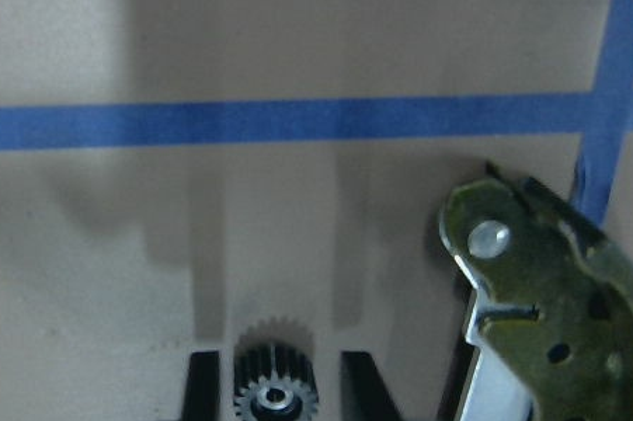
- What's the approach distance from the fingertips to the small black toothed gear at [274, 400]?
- 0.008 meters.
